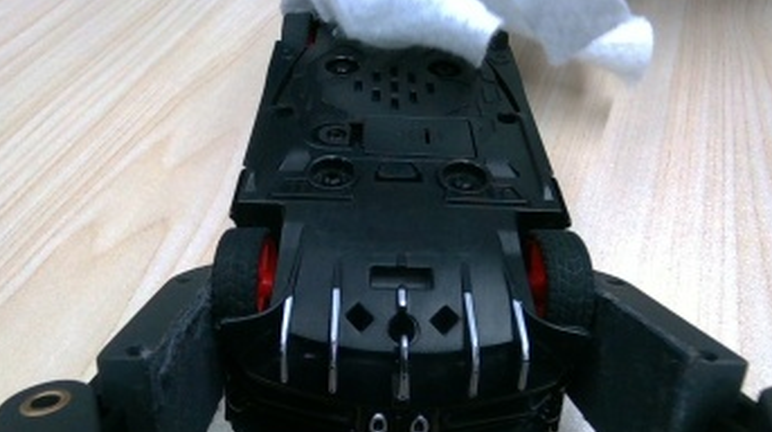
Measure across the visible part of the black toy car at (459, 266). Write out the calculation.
Actual size ≈ 6.0 cm
Edges: (220, 241), (592, 280)
Size in pixels = √((592 - 220)² + (280 - 241)²) = 374 px
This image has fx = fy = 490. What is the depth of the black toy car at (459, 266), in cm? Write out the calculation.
Distance = focal length · actual size / size in pixels = 490 · 6.0 / 374 = 7.9 cm
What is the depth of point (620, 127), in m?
0.15
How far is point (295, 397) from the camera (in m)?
0.08
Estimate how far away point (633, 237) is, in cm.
13.1
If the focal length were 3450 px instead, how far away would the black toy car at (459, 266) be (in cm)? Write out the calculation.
Distance = focal length · actual size / size in pixels = 3450 · 6.0 / 374 = 55.3 cm
